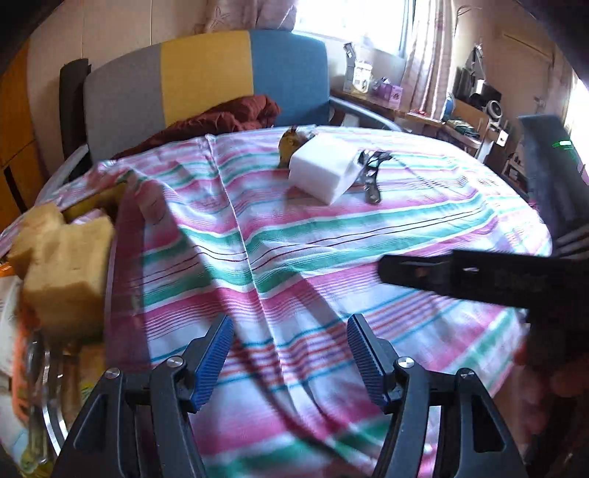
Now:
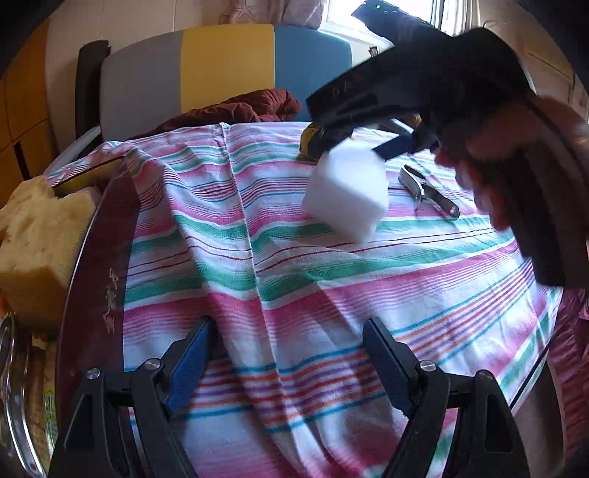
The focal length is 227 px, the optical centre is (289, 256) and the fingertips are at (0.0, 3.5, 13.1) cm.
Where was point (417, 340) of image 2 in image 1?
[388, 315]
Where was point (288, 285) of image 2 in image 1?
[278, 278]
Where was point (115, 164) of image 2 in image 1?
[120, 188]
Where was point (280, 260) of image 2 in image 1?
[270, 258]
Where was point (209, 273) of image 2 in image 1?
[216, 273]
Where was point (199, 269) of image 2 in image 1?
[207, 270]
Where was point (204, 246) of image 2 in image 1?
[209, 253]
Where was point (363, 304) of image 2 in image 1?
[340, 288]
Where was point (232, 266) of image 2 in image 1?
[232, 267]
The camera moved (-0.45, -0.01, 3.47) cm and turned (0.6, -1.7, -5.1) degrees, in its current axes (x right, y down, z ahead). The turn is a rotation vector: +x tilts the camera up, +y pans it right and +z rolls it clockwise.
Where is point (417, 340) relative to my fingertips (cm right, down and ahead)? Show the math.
Match in image 1: (388, 315)
Lens distortion: too large to triangulate
Depth ≈ 11.7 cm
Right of the camera ≈ 7.9 cm
Down from the camera ≈ 5.2 cm
Offset = (right, down, depth) - fingertips = (7.9, 5.2, 11.7) - (0.0, 3.5, 13.1) = (7.9, 1.7, -1.4) cm
Is that point where the fingertips would close? no
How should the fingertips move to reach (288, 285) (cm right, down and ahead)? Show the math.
Match in image 1: (278, 278)
Lens distortion: small
Corrected for the turn = (278, 278) rotated by (-0.6, 1.7, 5.1) degrees = (283, 280)
Disparity in x = 283 - 288 = -5 px, too small to triangulate
Depth ≈ 14.0 cm
Right of the camera = (x - centre x) × depth / focal length = (288 - 289) × 14.0 / 227 = -0.1 cm
Down from the camera = (y - centre y) × depth / focal length = (285 - 256) × 14.0 / 227 = 1.8 cm
Offset = (right, down, depth) - fingertips = (-0.1, 1.8, 14.0) - (0.0, 3.5, 13.1) = (-0.1, -1.7, 0.9) cm
Is that point where the fingertips would close? maybe
